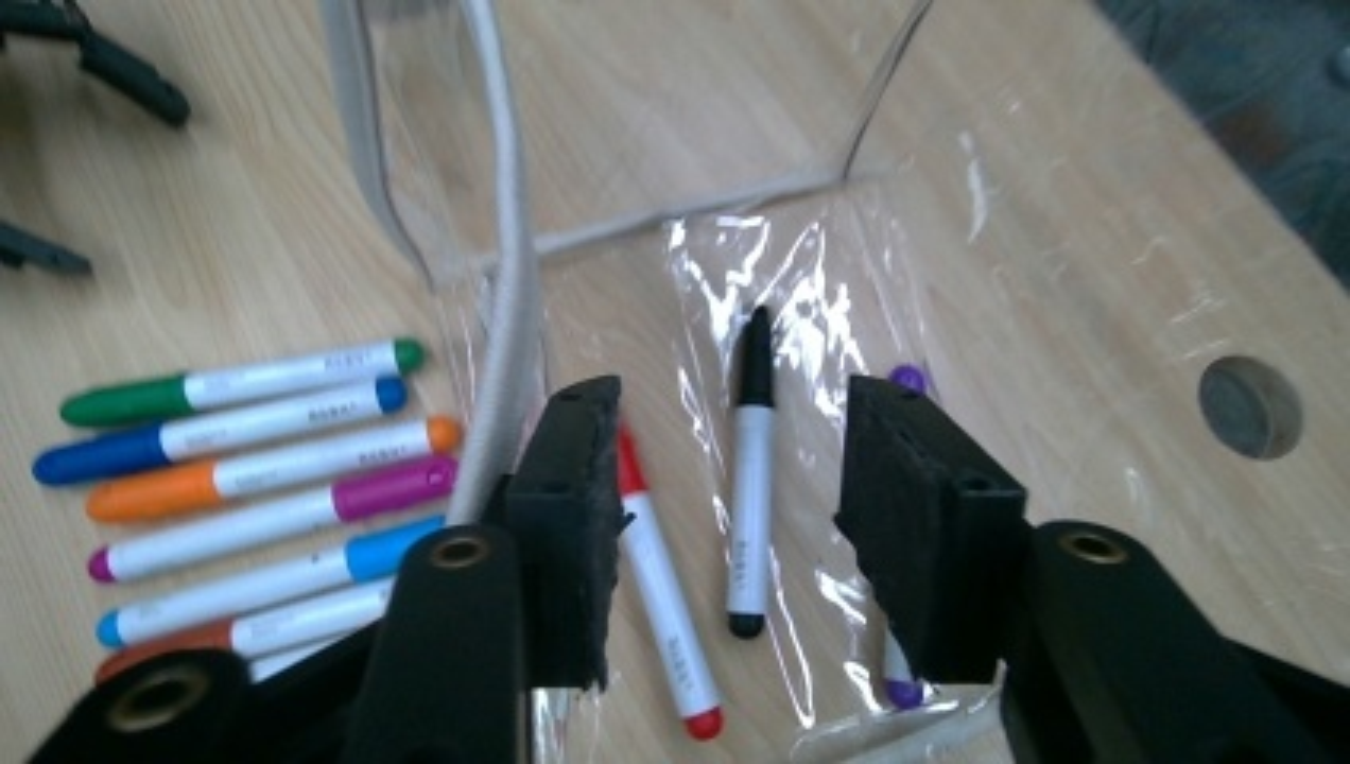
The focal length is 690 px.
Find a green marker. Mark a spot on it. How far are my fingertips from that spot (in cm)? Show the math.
Where the fingertips would meet: pixel (728, 422), depth ≈ 11.2 cm
Green marker: pixel (198, 389), depth ≈ 26.7 cm
Ahead = object depth − fingertip depth = 26.7 − 11.2 = 15.5 cm
Right of the fingertips ≈ -19.3 cm
Down from the fingertips ≈ -0.4 cm
Distance = √(ahead² + right² + down²) = √(15.5² + (-19.3)² + (-0.4)²) = 24.8 cm
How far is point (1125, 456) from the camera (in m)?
0.30
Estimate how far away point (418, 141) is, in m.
0.32
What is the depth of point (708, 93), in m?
0.34
